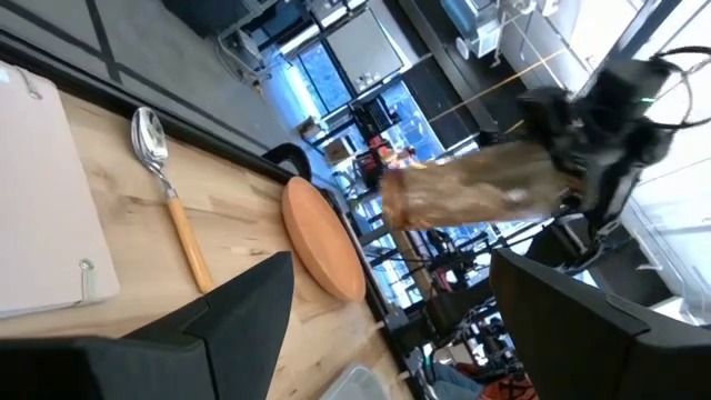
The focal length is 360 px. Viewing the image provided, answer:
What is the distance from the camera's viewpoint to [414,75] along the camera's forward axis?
15.217 feet

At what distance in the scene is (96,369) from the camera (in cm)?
3.6

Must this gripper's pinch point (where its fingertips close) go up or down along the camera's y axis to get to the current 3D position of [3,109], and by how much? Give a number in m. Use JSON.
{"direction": "up", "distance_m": 0.080}

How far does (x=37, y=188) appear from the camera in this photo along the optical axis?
22.5 centimetres

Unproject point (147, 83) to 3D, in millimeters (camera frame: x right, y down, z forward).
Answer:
(-1248, -706, 2101)

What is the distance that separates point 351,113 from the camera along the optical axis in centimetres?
468.1

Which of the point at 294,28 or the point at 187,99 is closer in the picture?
the point at 187,99

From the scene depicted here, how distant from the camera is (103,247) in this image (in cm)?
24.7

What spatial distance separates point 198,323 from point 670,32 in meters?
3.763

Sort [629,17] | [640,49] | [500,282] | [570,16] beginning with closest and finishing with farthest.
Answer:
[500,282] → [640,49] → [629,17] → [570,16]

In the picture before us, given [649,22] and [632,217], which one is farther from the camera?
[632,217]

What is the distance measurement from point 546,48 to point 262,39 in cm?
324.6

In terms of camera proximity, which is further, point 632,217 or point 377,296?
point 632,217

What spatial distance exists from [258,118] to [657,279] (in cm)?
497.3

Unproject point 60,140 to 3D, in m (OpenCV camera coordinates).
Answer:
(-0.217, -0.046, 0.259)

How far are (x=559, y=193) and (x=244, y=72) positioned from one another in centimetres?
420.5

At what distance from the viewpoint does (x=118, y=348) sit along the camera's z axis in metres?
0.039

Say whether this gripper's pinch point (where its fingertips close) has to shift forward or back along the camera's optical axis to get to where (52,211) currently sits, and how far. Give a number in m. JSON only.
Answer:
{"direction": "forward", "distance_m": 0.117}

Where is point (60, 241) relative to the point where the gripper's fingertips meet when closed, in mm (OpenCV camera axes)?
(-196, 5, 112)

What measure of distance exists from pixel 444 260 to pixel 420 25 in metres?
3.638

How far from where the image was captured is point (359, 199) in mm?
4436

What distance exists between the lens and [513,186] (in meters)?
0.343

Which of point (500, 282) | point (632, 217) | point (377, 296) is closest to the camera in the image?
point (500, 282)

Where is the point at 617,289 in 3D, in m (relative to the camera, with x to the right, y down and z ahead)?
(3.148, 1.045, 4.340)

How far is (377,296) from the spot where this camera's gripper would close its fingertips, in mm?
729

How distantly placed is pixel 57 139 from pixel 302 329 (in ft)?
1.068

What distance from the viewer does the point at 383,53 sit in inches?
183.58
